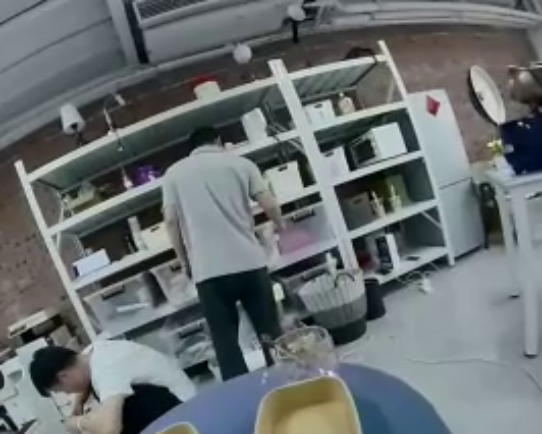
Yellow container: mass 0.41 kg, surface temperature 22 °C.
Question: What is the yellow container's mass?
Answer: The yellow container's mass is 0.41 kg.

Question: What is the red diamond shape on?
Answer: It is on the pale refrigerator-like cabinet beside the shelves.

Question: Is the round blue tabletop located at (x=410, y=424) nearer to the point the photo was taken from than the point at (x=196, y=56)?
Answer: yes

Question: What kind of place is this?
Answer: It is an indoor workspace or storage room with tall shelves and a brick wall.

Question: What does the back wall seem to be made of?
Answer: Brick

